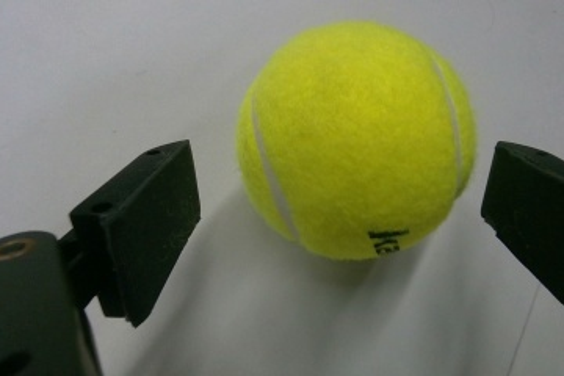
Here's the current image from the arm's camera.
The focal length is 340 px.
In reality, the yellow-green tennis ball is six centimetres wide.
